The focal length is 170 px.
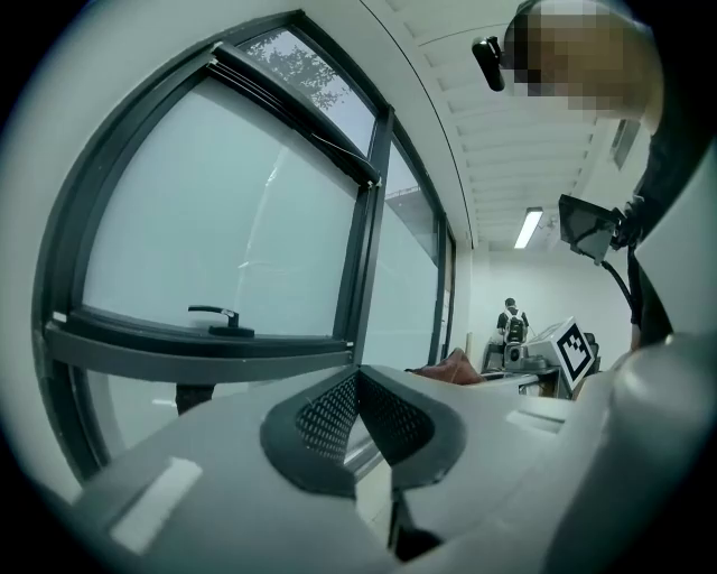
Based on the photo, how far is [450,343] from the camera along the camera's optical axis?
272.3 centimetres

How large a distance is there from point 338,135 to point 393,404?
2.677 ft

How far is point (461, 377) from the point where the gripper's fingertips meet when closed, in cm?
12.5

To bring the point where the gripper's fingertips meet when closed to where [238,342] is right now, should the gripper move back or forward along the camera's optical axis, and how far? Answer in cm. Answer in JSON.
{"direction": "forward", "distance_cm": 24.7}

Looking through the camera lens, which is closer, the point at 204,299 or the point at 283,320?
the point at 204,299

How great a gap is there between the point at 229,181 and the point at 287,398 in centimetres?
57.3

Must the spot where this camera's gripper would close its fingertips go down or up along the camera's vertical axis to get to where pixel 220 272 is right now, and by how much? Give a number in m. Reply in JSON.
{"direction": "up", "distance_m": 0.083}

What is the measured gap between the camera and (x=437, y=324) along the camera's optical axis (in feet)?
6.746

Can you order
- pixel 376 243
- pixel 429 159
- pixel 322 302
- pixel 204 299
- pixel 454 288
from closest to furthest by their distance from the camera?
pixel 204 299
pixel 322 302
pixel 376 243
pixel 429 159
pixel 454 288

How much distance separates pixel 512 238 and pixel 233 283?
4163 mm

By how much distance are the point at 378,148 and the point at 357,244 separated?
686 millimetres

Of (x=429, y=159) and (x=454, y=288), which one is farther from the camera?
(x=454, y=288)

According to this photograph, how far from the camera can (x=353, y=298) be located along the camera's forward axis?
694 mm

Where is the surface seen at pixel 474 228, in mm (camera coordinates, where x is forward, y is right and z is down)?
(2615, 2076, -1004)

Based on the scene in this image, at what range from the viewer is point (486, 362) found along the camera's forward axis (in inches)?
98.28

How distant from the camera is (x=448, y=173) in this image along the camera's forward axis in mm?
1596

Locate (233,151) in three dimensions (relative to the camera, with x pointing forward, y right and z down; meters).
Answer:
(0.359, -0.376, -0.397)

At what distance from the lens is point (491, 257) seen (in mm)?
3005

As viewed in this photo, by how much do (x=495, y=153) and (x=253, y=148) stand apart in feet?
7.167

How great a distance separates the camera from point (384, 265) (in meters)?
1.037

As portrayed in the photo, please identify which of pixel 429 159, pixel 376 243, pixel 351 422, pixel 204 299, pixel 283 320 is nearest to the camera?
pixel 351 422

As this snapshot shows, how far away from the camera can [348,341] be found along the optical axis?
2.210 ft

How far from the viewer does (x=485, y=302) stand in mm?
2837

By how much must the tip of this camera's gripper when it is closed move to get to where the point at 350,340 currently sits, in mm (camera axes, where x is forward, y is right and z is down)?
(571, -44, 181)

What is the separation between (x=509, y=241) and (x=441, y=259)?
2105 mm

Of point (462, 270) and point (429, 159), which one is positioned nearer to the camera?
point (429, 159)

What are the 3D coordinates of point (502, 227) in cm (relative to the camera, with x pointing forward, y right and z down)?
(240.8, 256.9, -102.0)
